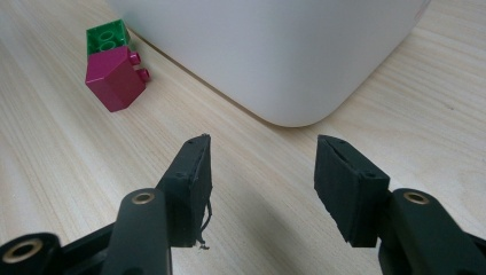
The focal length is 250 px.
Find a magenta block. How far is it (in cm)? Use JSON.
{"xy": [115, 81], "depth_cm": 17.4}
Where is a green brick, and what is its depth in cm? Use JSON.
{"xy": [108, 37], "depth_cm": 21.3}
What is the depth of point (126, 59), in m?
0.176
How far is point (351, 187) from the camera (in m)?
0.072
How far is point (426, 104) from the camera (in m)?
0.162
